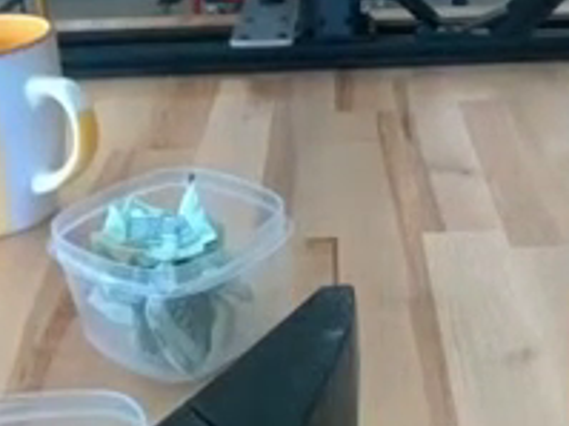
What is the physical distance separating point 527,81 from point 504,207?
12.9cm

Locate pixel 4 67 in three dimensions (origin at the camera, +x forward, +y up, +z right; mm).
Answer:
(371, 57, -108)

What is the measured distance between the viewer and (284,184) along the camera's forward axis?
41.5 centimetres

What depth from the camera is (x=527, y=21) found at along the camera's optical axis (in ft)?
1.756

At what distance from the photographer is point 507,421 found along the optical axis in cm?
28.3

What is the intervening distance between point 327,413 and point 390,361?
0.774ft

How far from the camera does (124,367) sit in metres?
0.323

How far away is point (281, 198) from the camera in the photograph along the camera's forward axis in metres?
0.405

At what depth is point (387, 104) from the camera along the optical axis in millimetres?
475

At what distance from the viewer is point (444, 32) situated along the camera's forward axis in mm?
541

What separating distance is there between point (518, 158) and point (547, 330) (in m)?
0.122

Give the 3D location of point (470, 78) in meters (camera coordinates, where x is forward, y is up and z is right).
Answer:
(0.495, 0.073, 0.102)

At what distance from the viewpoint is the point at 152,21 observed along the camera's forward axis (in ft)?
1.938

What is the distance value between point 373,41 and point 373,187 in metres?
0.157

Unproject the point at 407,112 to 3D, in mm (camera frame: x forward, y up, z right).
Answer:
(463, 51, 63)

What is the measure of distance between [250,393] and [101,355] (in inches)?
10.17

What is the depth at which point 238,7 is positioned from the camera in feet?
2.168
